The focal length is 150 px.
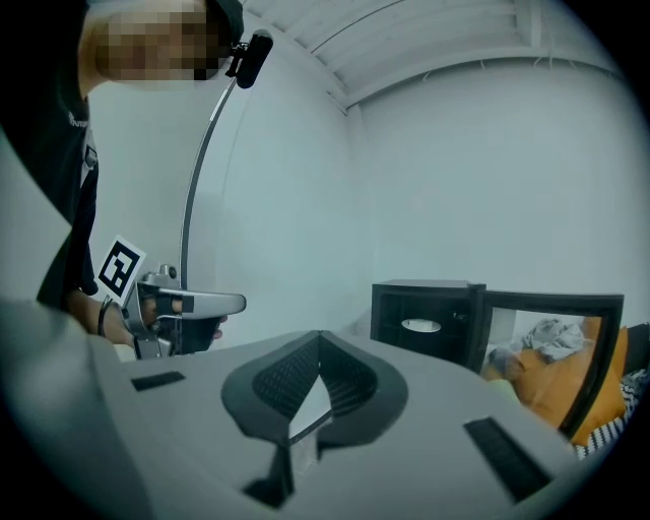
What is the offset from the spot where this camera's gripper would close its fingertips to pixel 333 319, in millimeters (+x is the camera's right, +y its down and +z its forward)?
(60, 323, 798)

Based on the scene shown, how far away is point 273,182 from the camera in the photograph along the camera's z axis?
66.3cm

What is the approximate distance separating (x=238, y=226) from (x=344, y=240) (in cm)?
68.5

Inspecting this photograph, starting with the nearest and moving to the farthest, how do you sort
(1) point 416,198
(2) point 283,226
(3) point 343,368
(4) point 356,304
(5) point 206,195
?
1. (3) point 343,368
2. (5) point 206,195
3. (2) point 283,226
4. (1) point 416,198
5. (4) point 356,304

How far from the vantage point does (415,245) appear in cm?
90.2

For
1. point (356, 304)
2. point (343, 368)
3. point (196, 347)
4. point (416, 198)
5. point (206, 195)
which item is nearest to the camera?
point (343, 368)

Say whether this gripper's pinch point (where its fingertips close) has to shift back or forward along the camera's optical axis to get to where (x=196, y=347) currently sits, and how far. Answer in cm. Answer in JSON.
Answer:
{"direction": "forward", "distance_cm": 5.0}

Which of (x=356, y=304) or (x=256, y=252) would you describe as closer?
(x=256, y=252)

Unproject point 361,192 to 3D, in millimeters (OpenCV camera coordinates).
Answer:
(286, -523, 1143)

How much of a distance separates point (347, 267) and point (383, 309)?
1.642ft

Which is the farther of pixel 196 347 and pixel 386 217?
pixel 386 217

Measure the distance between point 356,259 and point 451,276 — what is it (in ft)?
2.11

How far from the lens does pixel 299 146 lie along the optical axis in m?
0.79

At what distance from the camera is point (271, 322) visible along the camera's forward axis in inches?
24.22

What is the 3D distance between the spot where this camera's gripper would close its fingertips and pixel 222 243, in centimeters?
54.5

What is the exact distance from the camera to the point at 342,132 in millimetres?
1159

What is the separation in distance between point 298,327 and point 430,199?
109.0cm

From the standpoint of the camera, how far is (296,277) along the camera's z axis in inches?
28.60

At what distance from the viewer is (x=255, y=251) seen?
588 mm

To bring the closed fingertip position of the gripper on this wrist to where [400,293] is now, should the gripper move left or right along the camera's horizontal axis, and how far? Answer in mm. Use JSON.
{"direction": "right", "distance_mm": 273}

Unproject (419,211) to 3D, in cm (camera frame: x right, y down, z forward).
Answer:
(61.9, -30.4, 88.4)

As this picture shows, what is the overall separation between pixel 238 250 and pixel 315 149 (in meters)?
0.81

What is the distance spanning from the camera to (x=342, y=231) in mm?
1028

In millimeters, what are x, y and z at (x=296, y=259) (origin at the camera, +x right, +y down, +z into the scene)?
(-141, 5, 736)

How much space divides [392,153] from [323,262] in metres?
1.00

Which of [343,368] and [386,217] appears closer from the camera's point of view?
[343,368]

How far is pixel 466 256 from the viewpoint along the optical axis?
2.285 ft
